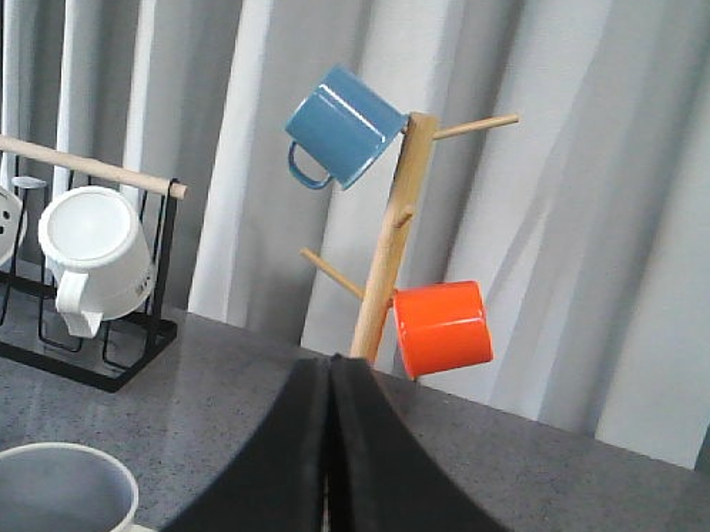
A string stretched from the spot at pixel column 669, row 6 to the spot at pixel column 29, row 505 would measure 23.9in.
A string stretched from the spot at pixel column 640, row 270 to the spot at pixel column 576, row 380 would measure 5.0in.
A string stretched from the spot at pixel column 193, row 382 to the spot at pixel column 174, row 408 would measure 1.9in.
